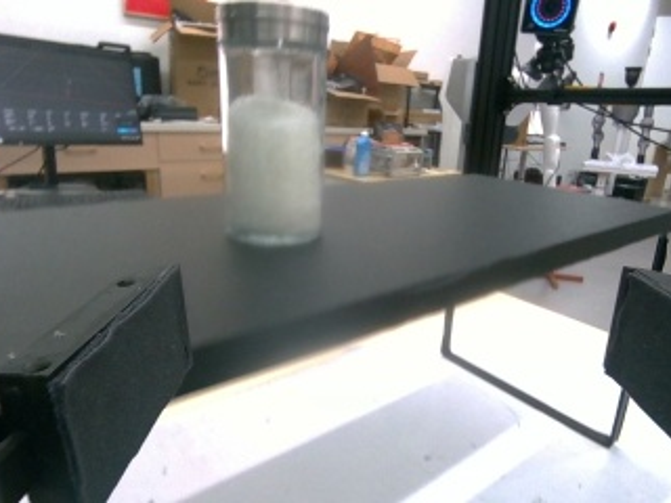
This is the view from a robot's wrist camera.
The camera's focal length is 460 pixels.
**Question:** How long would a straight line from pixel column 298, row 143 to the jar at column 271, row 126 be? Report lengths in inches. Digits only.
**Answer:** 0.5

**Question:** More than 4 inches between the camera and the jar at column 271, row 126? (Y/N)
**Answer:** Y

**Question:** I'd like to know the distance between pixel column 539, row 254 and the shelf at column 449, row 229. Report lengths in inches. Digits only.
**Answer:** 1.9

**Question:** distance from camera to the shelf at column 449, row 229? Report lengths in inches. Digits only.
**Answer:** 9.6

